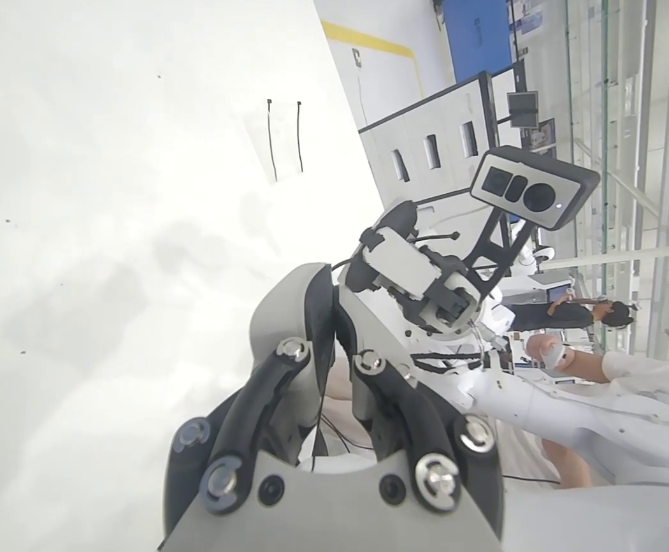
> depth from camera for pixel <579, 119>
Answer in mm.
about 3762 mm
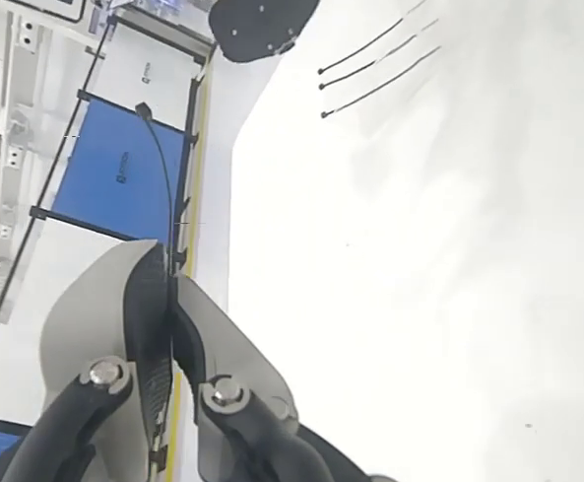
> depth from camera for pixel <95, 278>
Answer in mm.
about 102 mm
